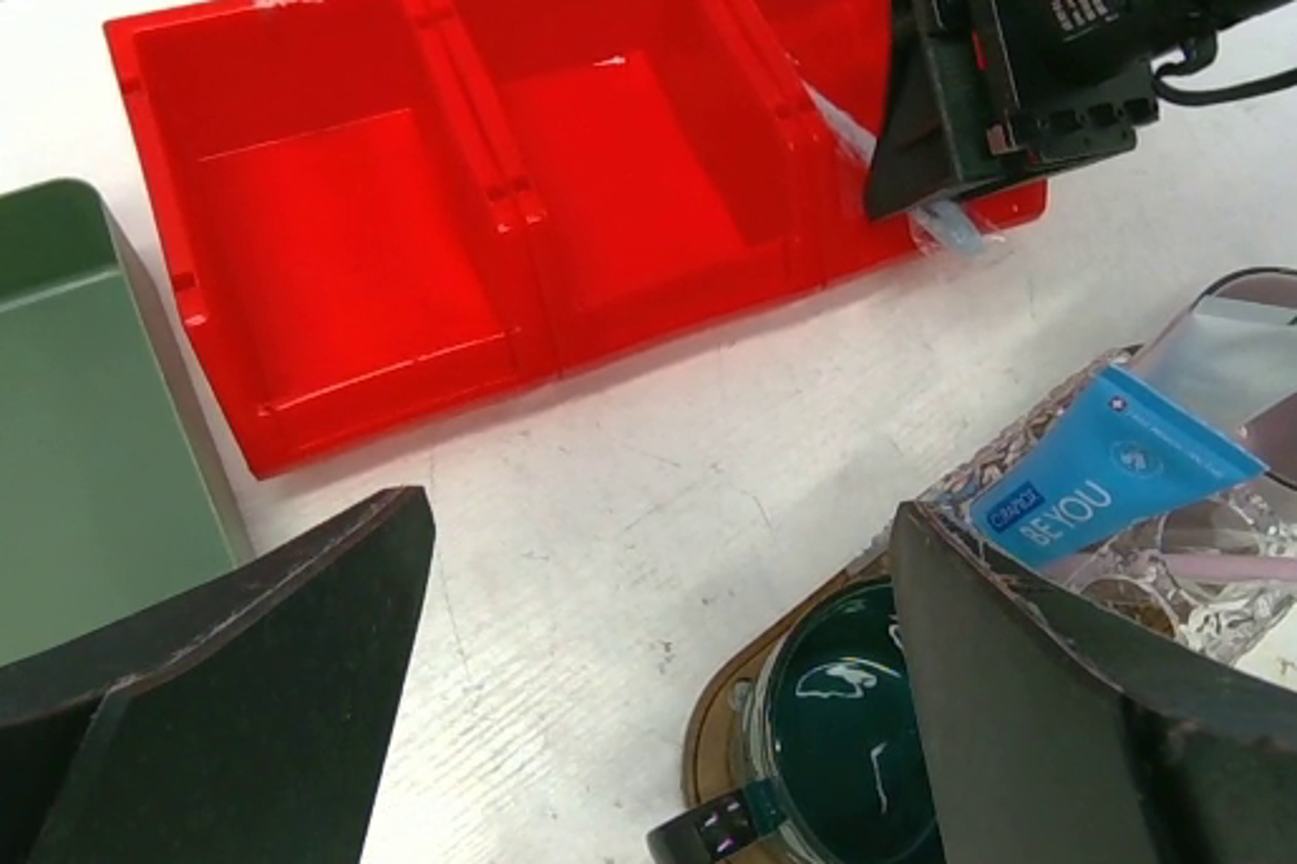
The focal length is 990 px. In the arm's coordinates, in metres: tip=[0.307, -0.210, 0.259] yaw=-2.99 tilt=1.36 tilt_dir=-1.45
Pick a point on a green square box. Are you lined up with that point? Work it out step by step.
Green square box: at (18, 421)
Spot straight below the gripper: (589, 745)
Gap right in the image: about -0.231 m
Gap up in the image: about 0.112 m
Image right, in the arm's axes = (cos(yaw), sin(yaw)) = (cos(-2.99), sin(-2.99)) = (-0.989, -0.151)
Image up, in the arm's axes = (-sin(yaw), cos(yaw)) = (0.151, -0.989)
Move = gap right * image right + gap up * image up = -0.231 * (-0.989, -0.151) + 0.112 * (0.151, -0.989) = (0.245, -0.076) m
Goal = tip + move = (0.307, -0.210) + (0.245, -0.076) = (0.552, -0.286) m
Length of the move = sqrt(0.245^2 + (-0.076)^2) = 0.257 m
Lined up (within 0.02 m)? 0.257 >= 0.02, so no
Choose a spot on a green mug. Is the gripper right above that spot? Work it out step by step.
Green mug: at (857, 787)
Spot straight below the gripper: (589, 745)
Gap right in the image: about 0.091 m
Gap up in the image: about -0.016 m
Image right, in the arm's axes = (cos(yaw), sin(yaw)) = (cos(-2.99), sin(-2.99)) = (-0.989, -0.151)
Image up, in the arm's axes = (-sin(yaw), cos(yaw)) = (0.151, -0.989)
Move = gap right * image right + gap up * image up = 0.091 * (-0.989, -0.151) + (-0.016) * (0.151, -0.989) = (-0.092, 0.002) m
Goal = tip + move = (0.307, -0.210) + (-0.092, 0.002) = (0.215, -0.208) m
Length of the move = sqrt((-0.092)^2 + 0.002^2) = 0.092 m
Lined up (within 0.02 m)? 0.092 >= 0.02, so no
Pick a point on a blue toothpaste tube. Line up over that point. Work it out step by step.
Blue toothpaste tube: at (1116, 482)
Spot straight below the gripper: (589, 745)
Gap right in the image: about 0.134 m
Gap up in the image: about 0.052 m
Image right, in the arm's axes = (cos(yaw), sin(yaw)) = (cos(-2.99), sin(-2.99)) = (-0.989, -0.151)
Image up, in the arm's axes = (-sin(yaw), cos(yaw)) = (0.151, -0.989)
Move = gap right * image right + gap up * image up = 0.134 * (-0.989, -0.151) + 0.052 * (0.151, -0.989) = (-0.125, -0.072) m
Goal = tip + move = (0.307, -0.210) + (-0.125, -0.072) = (0.182, -0.282) m
Length of the move = sqrt((-0.125)^2 + (-0.072)^2) = 0.144 m
Lined up already (within 0.02 m)? 0.144 >= 0.02, so no
